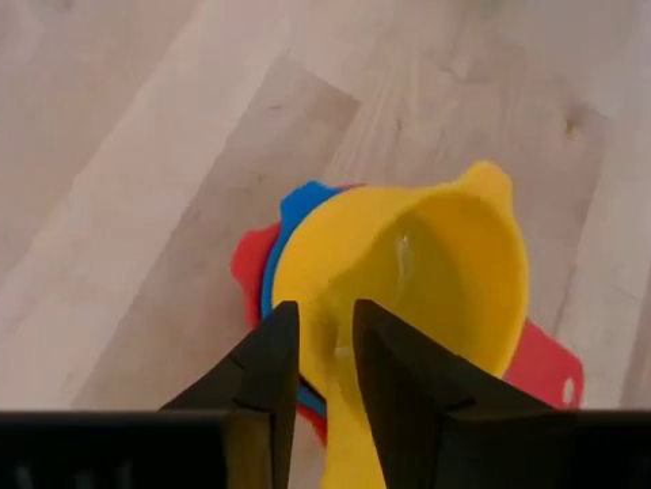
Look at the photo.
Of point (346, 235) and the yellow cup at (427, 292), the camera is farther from the yellow cup at (427, 292).
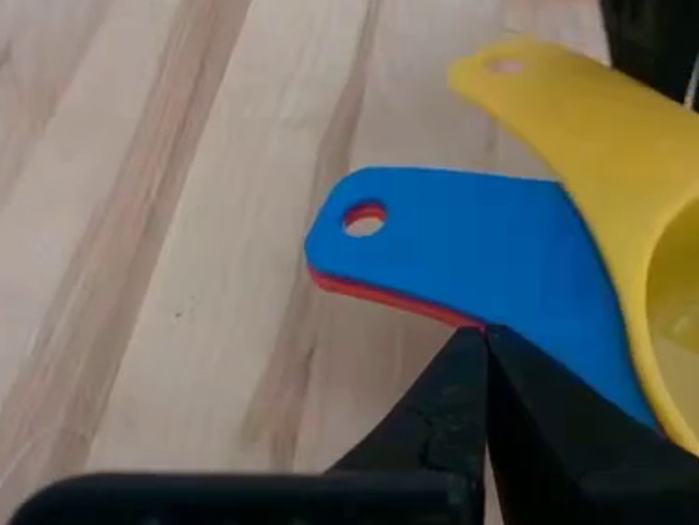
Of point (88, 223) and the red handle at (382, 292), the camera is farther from point (88, 223).
